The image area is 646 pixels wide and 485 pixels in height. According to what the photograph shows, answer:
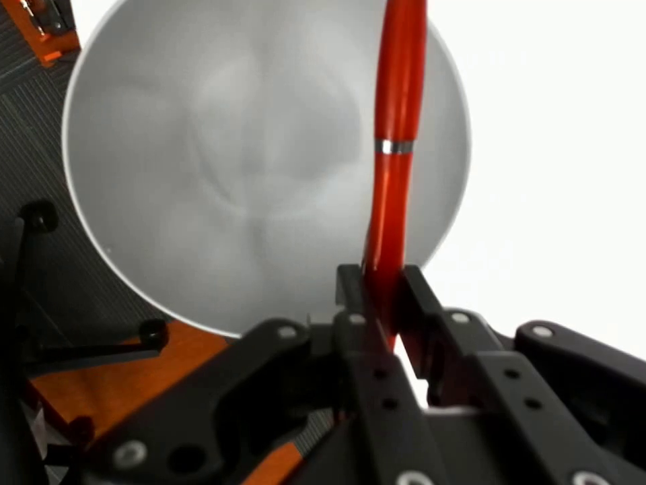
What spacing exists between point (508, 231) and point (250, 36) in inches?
7.32

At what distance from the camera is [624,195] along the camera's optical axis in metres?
0.298

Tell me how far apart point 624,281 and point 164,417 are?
1.054 ft

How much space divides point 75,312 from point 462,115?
1183 mm

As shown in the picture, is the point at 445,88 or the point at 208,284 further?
the point at 208,284

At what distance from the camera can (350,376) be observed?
0.097 m

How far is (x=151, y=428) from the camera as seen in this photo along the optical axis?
0.284 feet

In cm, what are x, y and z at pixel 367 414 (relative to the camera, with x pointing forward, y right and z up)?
(8.6, 0.8, -3.0)

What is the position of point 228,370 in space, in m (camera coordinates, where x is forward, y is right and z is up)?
(0.104, -0.020, -0.027)

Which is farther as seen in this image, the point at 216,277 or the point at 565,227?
the point at 565,227

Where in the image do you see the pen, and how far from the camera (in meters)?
(397,101), 0.144 meters

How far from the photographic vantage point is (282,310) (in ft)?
0.836

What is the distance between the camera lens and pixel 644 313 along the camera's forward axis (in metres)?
0.338

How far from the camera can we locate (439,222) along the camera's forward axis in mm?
228

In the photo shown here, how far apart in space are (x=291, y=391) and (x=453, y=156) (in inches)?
5.50

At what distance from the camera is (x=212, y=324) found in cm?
23.9

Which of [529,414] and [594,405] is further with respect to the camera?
[594,405]

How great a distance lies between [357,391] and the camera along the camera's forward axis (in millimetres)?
93
